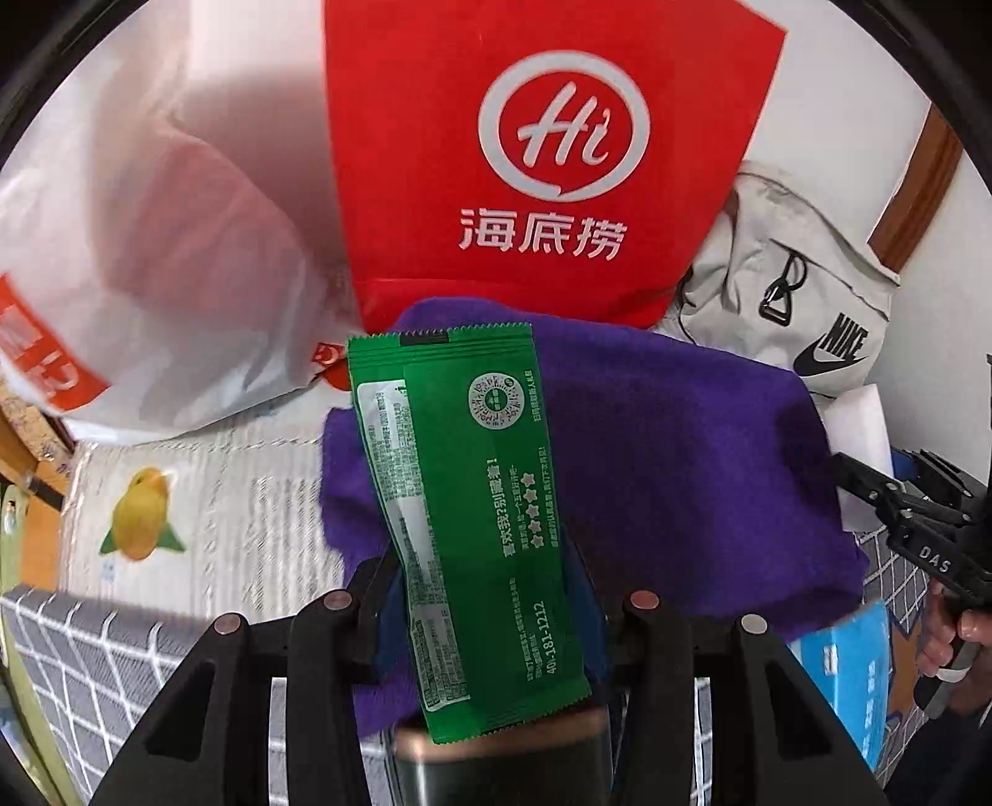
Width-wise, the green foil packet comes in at 5 cm.
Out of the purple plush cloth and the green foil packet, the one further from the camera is the purple plush cloth.
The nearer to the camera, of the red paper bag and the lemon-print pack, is the red paper bag.
